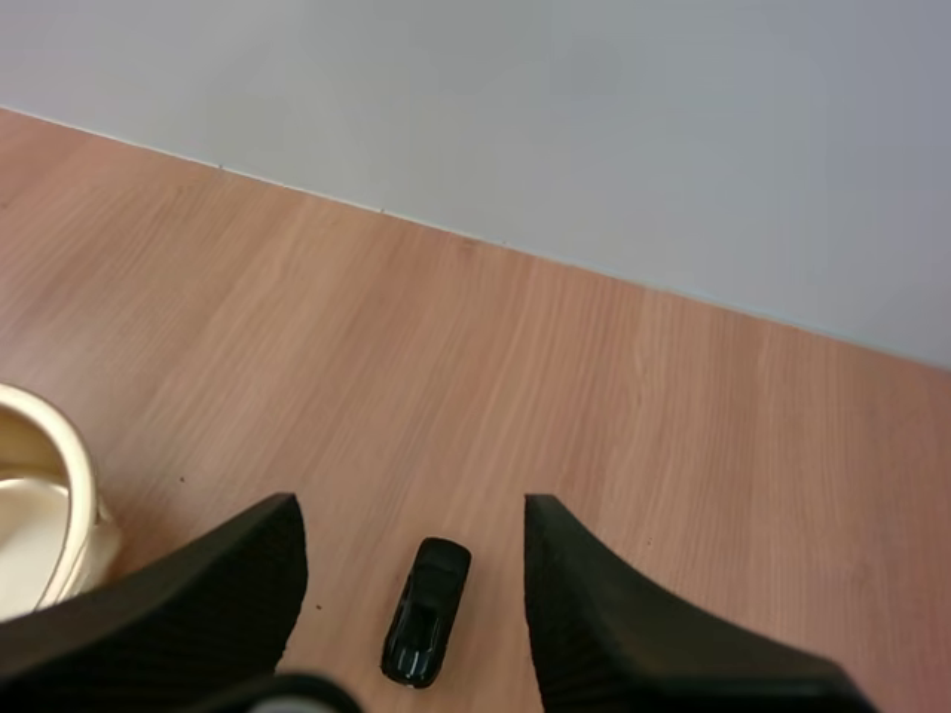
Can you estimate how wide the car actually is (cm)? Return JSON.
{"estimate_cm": 2.7}
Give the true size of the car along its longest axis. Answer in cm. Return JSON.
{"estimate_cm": 6.6}
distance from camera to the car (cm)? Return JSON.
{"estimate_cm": 25.9}
